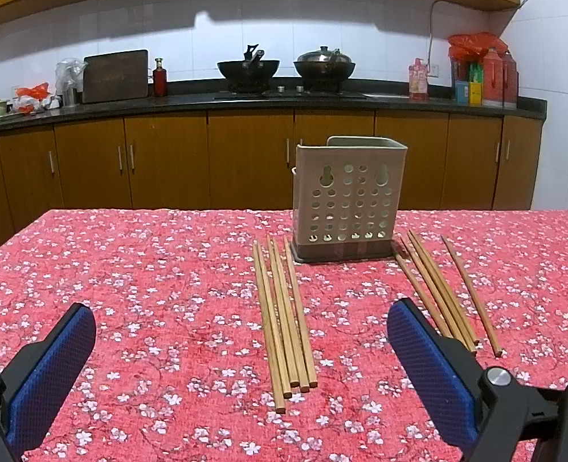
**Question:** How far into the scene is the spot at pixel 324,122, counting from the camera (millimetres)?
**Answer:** 1493 mm

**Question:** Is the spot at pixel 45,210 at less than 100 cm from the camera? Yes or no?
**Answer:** no

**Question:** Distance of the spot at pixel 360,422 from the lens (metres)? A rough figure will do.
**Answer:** 0.22 m

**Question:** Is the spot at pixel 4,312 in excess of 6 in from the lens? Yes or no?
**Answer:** yes

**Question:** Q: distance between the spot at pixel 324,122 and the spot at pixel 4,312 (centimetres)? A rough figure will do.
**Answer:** 142 cm

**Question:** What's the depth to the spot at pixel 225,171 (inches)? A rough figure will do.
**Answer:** 60 in

